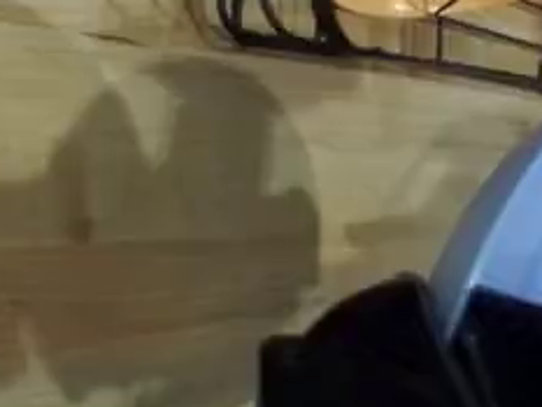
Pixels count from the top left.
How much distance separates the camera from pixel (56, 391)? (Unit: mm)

366mm

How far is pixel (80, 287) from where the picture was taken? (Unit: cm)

37.2cm

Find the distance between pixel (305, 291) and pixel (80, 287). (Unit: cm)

15.0cm

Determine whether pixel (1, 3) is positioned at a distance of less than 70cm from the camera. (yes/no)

yes

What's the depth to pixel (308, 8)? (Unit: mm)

463mm

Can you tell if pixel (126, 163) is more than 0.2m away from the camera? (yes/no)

yes

